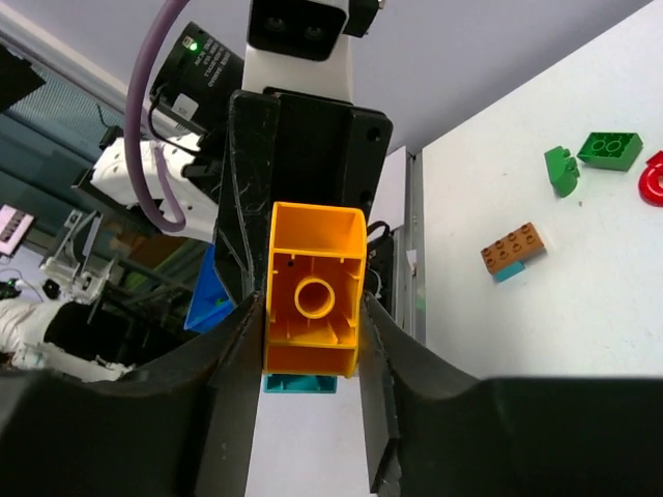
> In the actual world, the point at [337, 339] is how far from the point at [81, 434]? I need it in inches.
Straight-line distance, the point at [337, 339] to the point at [81, 434]: 3.8 in.
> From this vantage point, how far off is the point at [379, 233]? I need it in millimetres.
From the viewpoint of this photo, the point at [379, 233] is 687 mm away.
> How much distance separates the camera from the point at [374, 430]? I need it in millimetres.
The distance from the camera to the point at [374, 430] is 85 mm.
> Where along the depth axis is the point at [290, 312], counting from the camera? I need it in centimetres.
The distance from the camera to the point at [290, 312] is 13.6 cm.
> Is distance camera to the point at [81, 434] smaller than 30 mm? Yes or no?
no
